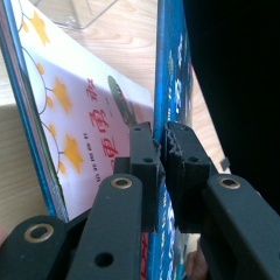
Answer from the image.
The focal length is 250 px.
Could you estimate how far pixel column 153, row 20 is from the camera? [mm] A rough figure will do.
Maybe 494 millimeters.
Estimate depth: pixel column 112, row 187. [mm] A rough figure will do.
About 71 millimeters from the camera.
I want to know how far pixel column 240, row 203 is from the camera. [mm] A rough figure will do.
Depth: 64 millimeters.
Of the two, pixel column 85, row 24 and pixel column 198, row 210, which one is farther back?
Pixel column 85, row 24 is further.
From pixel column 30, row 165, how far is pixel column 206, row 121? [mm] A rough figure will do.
Around 424 millimeters.
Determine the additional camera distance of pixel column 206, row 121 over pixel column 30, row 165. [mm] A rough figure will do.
About 341 millimeters further away.
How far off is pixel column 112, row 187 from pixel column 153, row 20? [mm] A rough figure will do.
Around 491 millimeters, point to point.
